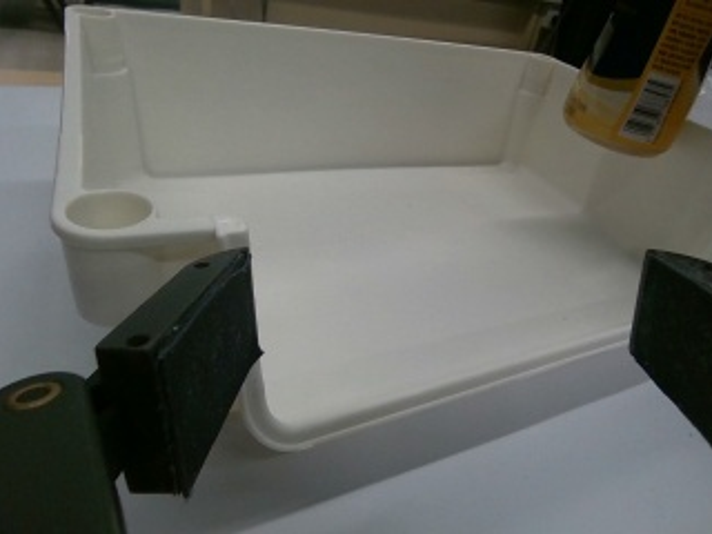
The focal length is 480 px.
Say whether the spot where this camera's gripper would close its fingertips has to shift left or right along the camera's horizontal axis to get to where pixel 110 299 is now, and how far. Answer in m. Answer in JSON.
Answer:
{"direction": "left", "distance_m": 0.071}

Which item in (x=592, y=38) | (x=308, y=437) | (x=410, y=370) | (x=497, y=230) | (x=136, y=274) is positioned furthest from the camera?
(x=592, y=38)

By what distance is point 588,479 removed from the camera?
0.159 m

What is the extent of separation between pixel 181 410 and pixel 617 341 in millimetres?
157

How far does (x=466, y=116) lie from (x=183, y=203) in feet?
0.644

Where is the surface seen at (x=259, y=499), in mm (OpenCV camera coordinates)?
(-28, 68, 144)

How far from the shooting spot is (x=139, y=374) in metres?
0.065

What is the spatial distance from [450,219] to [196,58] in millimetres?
161

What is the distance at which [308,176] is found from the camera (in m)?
0.302

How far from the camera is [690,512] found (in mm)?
153

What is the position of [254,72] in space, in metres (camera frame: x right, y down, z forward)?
(-0.054, -0.105, 0.265)

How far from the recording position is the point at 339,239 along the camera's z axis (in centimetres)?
25.3

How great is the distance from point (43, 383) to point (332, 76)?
0.253m

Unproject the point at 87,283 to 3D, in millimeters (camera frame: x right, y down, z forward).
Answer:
(-55, 3, 103)

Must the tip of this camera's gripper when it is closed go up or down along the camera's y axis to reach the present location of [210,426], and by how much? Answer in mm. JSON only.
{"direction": "down", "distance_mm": 19}

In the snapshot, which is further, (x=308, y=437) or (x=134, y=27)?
(x=134, y=27)

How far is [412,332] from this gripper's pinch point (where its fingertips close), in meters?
0.096

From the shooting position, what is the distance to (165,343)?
6.6 centimetres

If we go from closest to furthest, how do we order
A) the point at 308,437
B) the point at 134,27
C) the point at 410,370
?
the point at 308,437 → the point at 410,370 → the point at 134,27

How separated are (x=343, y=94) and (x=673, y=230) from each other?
0.208m

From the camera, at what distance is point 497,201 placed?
311mm

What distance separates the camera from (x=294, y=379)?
179 millimetres

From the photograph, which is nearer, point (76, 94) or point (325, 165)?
point (76, 94)

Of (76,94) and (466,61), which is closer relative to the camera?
(76,94)

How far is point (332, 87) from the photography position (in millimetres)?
286

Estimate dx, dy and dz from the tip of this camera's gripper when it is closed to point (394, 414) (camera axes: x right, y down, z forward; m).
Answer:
(-0.008, 0.036, 0.026)
